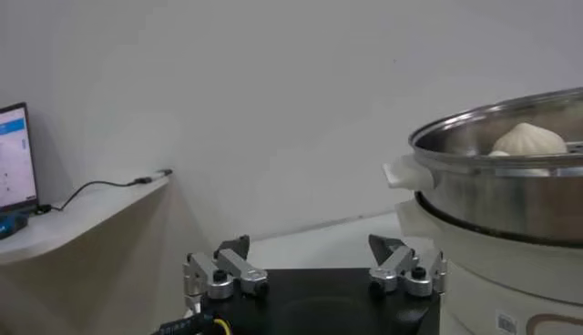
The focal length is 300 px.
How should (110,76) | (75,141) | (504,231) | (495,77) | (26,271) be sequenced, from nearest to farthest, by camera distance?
(504,231), (495,77), (110,76), (75,141), (26,271)

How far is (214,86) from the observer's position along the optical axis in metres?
0.658

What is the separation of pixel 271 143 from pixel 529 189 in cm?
51.4

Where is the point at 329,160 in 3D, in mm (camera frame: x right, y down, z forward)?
(79, -22, 677)

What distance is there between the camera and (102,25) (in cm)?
64.7

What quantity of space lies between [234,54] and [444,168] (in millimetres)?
508

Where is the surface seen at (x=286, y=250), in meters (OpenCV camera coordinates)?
(-0.017, 0.173, 0.645)

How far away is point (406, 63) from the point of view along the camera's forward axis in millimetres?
608

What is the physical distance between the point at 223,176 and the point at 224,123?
4.92 inches

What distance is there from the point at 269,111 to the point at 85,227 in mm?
401

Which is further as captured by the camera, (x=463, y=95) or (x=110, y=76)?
(x=110, y=76)

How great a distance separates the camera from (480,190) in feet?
0.842

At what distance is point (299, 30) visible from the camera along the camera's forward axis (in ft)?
2.006

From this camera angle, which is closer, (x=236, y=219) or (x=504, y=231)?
(x=504, y=231)

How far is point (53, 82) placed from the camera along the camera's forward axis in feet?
2.265

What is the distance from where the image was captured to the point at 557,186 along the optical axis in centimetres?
21.3

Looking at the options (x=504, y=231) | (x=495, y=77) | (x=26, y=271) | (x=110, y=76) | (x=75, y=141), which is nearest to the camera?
(x=504, y=231)

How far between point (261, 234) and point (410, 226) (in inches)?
18.11

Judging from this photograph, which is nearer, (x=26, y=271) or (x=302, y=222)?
(x=302, y=222)

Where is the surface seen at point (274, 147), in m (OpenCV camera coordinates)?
(-0.045, -0.053, 0.681)

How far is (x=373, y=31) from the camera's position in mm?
598

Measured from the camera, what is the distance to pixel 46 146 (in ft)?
2.405

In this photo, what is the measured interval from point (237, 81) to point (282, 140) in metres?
0.162
